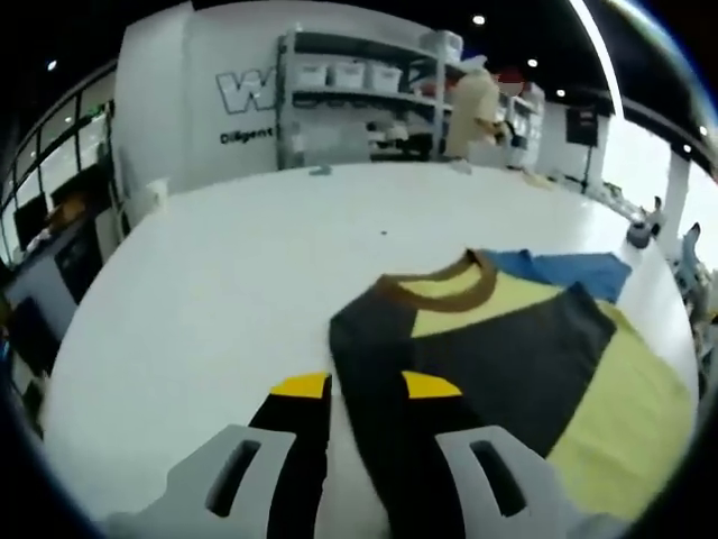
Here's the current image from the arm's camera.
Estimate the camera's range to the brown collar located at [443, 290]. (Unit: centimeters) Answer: ~21.0 cm
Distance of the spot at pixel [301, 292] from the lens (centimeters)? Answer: ~21.2 cm
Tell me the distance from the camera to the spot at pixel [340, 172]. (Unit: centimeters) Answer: ~69.4 cm
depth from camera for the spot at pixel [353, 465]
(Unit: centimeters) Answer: ~9.0 cm
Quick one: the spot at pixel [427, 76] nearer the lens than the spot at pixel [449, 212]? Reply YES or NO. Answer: NO
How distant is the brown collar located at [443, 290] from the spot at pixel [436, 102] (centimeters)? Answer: ~250.5 cm
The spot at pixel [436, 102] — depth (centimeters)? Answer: ~191.1 cm
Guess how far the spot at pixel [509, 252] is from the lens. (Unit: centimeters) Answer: ~27.5 cm
